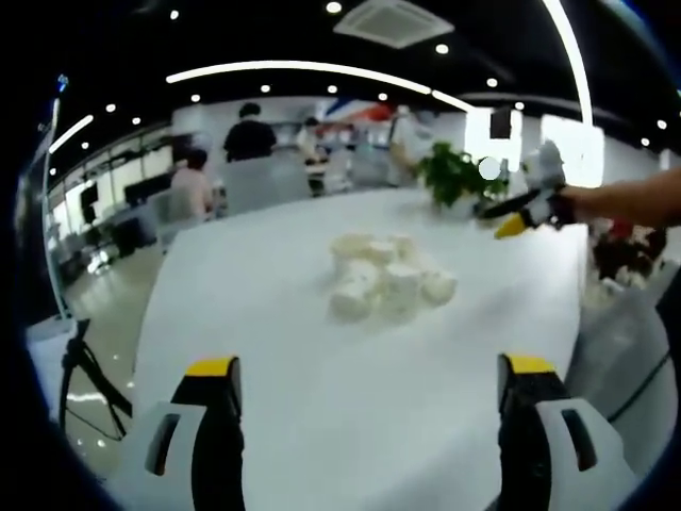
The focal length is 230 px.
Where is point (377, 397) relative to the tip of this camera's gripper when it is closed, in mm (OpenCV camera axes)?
(18, 107, 106)

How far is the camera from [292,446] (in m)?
0.168

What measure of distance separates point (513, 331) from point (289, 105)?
534.4cm

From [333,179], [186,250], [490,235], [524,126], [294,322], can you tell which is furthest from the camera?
[524,126]

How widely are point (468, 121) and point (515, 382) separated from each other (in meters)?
6.177

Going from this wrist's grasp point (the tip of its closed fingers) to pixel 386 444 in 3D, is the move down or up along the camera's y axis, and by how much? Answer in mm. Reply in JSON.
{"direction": "down", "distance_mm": 136}

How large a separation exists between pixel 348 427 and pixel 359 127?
18.948ft

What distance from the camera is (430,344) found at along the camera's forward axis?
11.92 inches

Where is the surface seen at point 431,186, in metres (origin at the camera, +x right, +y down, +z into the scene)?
(0.271, -0.299, 0.845)

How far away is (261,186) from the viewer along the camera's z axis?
1.004 m

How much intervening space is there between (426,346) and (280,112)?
522.6 centimetres

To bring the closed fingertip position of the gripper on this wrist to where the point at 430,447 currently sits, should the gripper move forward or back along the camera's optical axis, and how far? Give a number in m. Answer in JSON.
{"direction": "forward", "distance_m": 0.044}

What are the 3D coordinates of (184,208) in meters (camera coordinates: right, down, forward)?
(-1.438, -0.431, 1.366)

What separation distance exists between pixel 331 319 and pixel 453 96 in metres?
5.678

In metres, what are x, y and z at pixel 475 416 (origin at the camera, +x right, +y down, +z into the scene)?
(0.128, 0.178, 0.193)

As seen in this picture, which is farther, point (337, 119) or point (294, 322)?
point (337, 119)

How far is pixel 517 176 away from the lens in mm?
3968

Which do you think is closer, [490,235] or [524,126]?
[490,235]

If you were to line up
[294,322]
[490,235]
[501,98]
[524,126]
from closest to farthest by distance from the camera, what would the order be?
1. [294,322]
2. [490,235]
3. [501,98]
4. [524,126]

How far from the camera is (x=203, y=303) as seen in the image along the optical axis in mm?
366

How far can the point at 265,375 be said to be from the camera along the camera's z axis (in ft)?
0.818

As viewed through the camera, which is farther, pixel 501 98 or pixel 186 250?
pixel 501 98

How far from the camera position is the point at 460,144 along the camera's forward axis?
4812 mm

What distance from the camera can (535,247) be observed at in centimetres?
62.4

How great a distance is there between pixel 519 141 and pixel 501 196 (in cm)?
485.2

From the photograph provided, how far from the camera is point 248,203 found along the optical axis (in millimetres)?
986

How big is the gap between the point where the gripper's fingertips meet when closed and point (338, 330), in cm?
21.6
